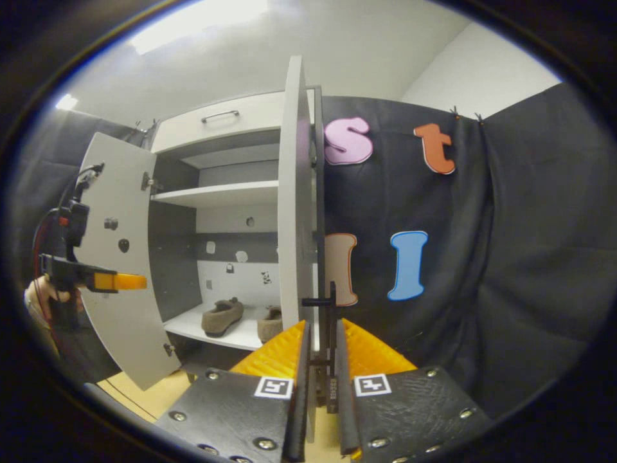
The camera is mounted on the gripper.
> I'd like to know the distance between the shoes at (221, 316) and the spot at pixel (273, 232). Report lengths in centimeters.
37.0 centimeters
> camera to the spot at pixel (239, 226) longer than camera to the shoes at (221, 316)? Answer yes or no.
yes
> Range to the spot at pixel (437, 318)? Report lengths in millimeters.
692 millimeters
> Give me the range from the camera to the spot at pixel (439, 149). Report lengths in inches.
26.8 inches
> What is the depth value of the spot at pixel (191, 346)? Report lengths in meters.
0.569 meters
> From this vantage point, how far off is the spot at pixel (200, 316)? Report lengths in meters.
0.611 meters
